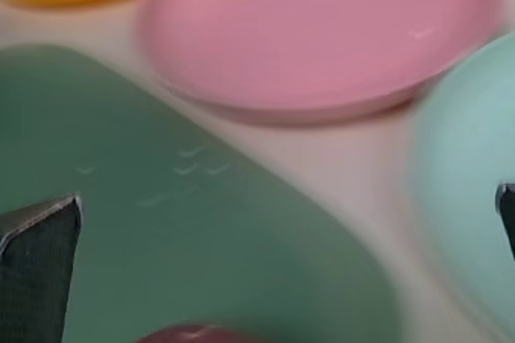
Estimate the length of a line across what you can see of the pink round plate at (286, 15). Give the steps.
Physical size ≈ 19.0 cm
Endpoints: (141, 24), (502, 4)
Apparent size = √((502 - 141)² + (24 - 4)²) = 362 px
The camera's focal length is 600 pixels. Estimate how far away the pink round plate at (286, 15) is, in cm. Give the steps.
Distance from the camera = focal length · physical size / apparent size = 600 · 19.0 / 362 = 31.5 cm
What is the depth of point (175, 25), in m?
0.351
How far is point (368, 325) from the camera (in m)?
0.204
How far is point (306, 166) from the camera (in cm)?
26.0
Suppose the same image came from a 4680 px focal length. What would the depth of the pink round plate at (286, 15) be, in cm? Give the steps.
Distance from the camera = focal length · physical size / apparent size = 4680 · 19.0 / 362 = 245.6 cm
